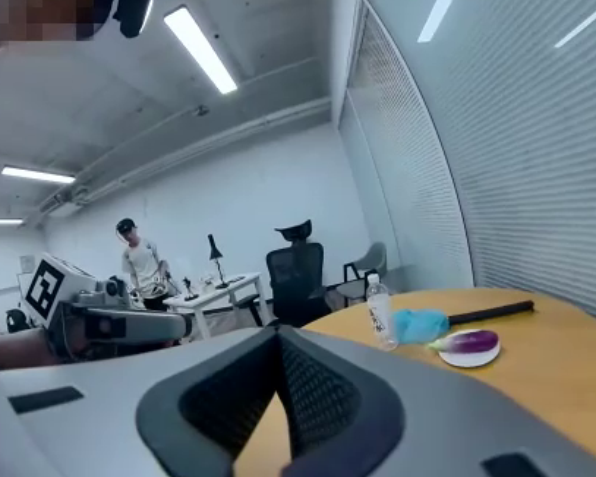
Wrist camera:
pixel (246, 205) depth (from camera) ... 340.0 centimetres
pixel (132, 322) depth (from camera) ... 17.7 centimetres
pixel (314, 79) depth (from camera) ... 300.0 centimetres
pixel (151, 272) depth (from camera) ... 209.2 centimetres
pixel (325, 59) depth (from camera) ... 215.4 centimetres
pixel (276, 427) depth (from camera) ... 40.5 centimetres
